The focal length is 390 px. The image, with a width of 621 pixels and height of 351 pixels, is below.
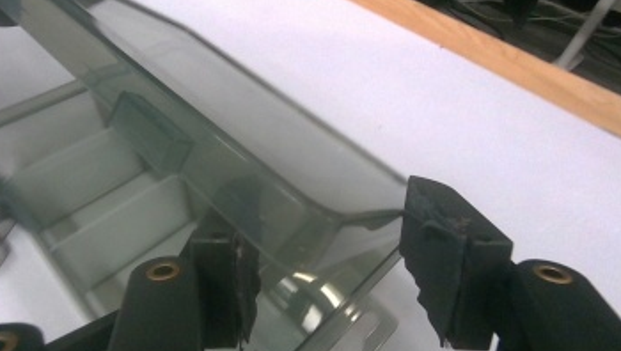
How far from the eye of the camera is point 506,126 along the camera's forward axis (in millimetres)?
288

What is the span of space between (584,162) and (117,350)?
0.309 meters

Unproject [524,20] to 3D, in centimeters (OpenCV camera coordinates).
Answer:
(75.8, -55.1, 141.7)

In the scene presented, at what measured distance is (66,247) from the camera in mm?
153

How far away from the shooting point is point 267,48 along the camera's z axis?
0.327 metres

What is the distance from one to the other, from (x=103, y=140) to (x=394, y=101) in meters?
0.201

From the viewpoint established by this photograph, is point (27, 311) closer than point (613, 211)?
Yes

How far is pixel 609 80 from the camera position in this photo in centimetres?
149.6

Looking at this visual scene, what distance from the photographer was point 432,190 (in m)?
0.094

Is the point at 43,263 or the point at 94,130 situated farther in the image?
the point at 94,130

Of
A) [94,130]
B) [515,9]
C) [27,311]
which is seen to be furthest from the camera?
[515,9]

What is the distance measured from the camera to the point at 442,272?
80 millimetres

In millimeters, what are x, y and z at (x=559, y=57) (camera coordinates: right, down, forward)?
(926, -438, 1483)

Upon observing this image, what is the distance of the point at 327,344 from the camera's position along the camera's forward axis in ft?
0.462

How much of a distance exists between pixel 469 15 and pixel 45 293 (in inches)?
75.44

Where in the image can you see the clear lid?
(212, 128)

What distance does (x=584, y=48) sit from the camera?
5.301 feet

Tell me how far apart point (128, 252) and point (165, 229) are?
2.1cm
